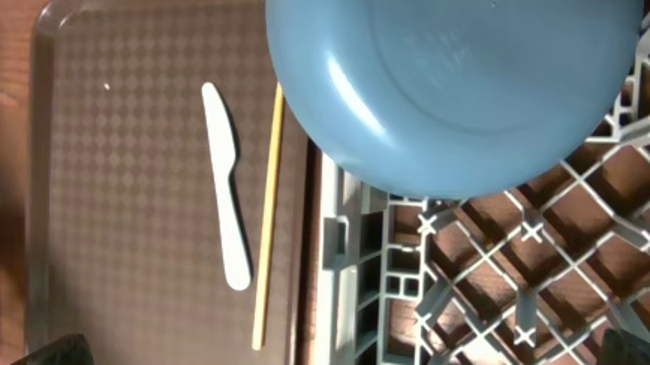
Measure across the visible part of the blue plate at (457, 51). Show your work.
True size ≈ 17.8 cm
Opposite edges: (273, 65), (631, 65)
Size in pixels = 631 - 273 = 358 px
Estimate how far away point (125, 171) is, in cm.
44.2
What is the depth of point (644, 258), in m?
0.302
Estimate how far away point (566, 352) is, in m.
0.316
